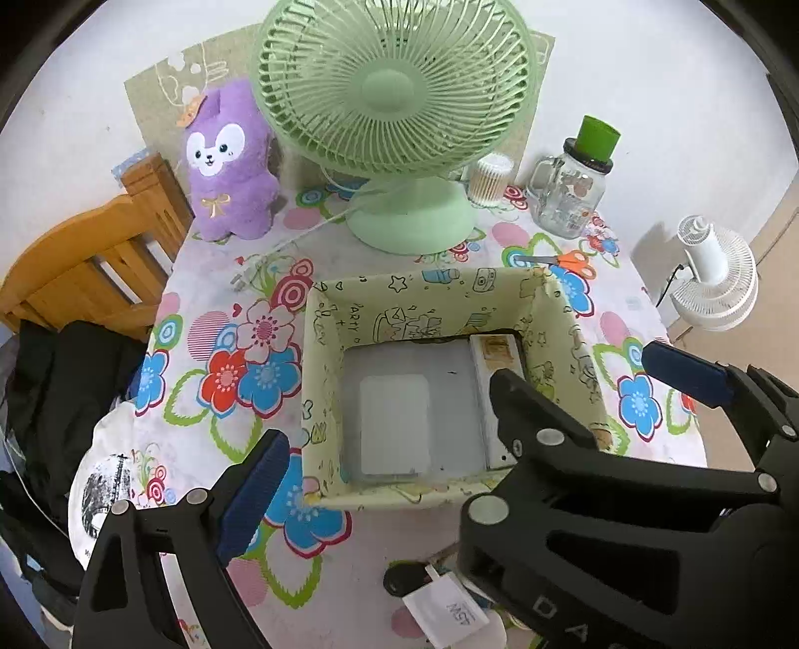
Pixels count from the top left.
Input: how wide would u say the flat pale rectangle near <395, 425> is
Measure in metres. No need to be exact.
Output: 0.05 m
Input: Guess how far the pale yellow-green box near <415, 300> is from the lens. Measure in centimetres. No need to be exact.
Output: 23 cm
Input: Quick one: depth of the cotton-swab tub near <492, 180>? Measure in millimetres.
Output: 372 mm
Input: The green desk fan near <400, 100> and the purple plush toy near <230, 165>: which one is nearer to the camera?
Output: the green desk fan
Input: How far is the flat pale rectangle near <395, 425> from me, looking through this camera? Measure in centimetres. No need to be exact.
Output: 23 cm
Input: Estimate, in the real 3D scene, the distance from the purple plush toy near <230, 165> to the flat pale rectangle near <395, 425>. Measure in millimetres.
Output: 347 mm
